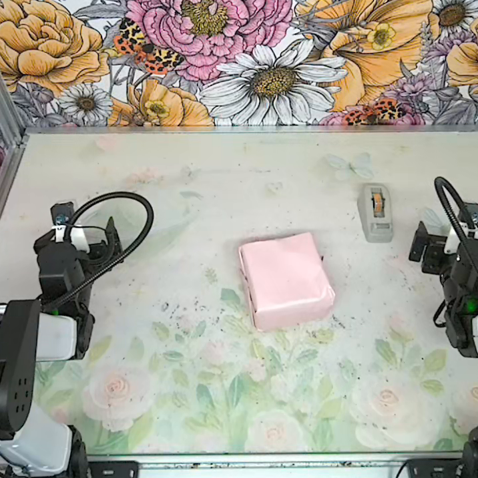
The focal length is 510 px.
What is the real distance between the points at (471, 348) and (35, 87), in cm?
103.9
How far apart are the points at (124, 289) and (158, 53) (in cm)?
51.3
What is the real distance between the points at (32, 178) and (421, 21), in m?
0.92
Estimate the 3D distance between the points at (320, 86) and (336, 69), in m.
0.06
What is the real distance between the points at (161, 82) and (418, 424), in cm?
86.3
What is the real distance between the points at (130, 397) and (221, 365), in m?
0.16
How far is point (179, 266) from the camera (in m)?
1.02
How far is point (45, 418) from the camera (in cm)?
60.3
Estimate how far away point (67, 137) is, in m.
1.25
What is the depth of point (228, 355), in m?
0.89
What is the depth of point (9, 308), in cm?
51.8
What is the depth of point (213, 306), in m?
0.95
